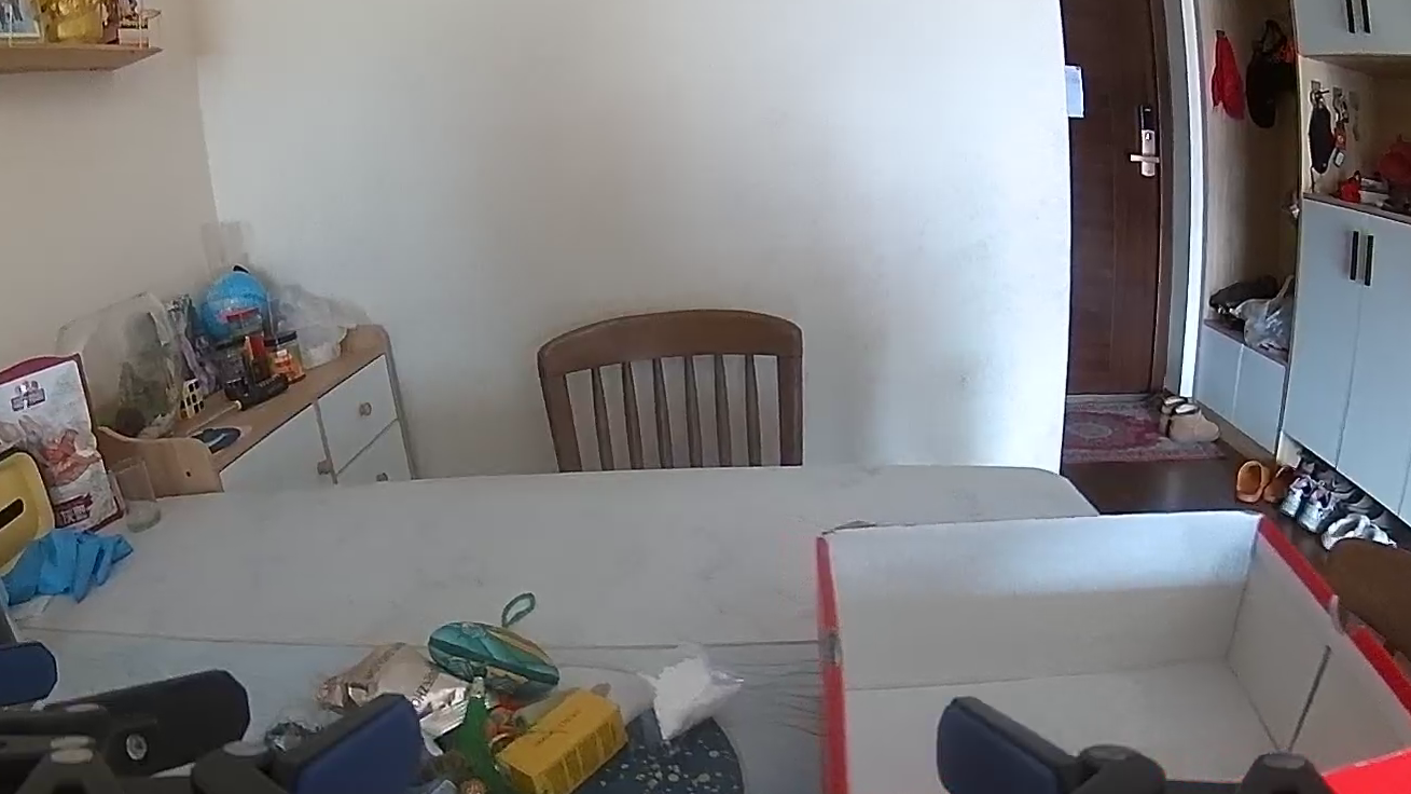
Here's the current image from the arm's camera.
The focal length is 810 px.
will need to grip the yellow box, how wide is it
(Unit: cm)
Roughly 4.1 centimetres.
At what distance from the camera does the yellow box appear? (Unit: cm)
Roughly 42.4 centimetres.
